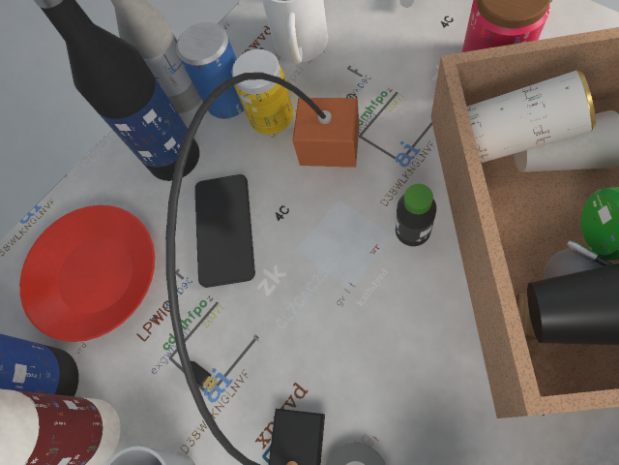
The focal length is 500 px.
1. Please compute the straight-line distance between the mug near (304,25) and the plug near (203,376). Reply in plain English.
~465 mm
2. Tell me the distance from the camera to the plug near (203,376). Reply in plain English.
578 mm, roughly.
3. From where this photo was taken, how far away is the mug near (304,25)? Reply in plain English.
Maybe 671 mm.
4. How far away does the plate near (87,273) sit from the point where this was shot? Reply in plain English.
The plate near (87,273) sits about 651 mm away.
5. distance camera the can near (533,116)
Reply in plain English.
The camera is 519 mm from the can near (533,116).
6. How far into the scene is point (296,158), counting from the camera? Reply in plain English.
It's 678 mm away.
